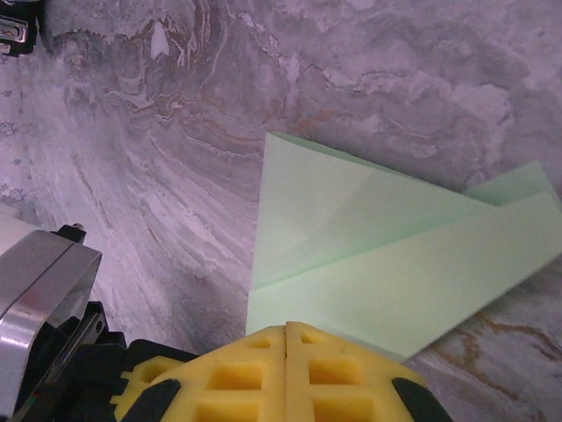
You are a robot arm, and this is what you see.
- Order the point at x=212, y=111 and the paper plane @ x=378, y=256 by distance to the camera: which is closest?
- I'd say the paper plane @ x=378, y=256.
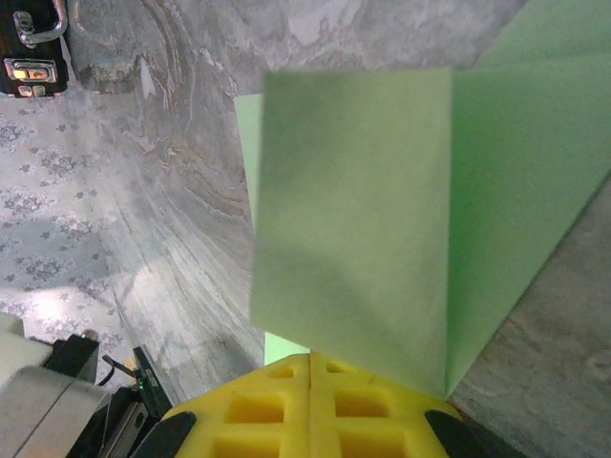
- Order the point at x=164, y=132 and the point at x=76, y=52 by distance to the camera: which is closest?
- I'd say the point at x=164, y=132.
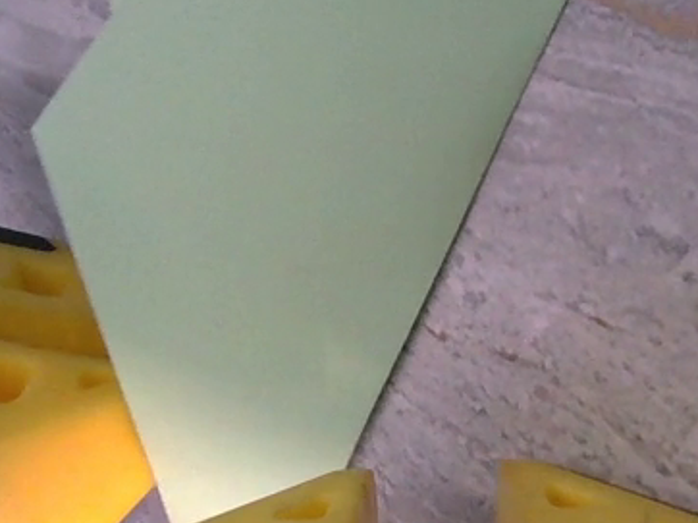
- Order the paper plane @ x=313, y=101 and the point at x=577, y=161 by distance to the camera: which is closest?
- I'd say the point at x=577, y=161.
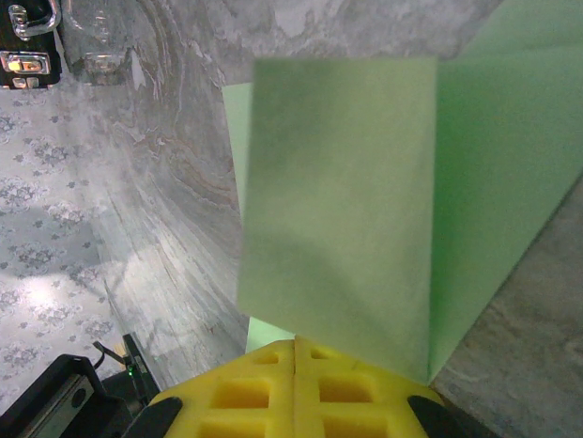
- Order the green paper @ x=336, y=198 and the marbled table @ x=158, y=179 by distance to the camera: which is closest?
- I'd say the green paper.
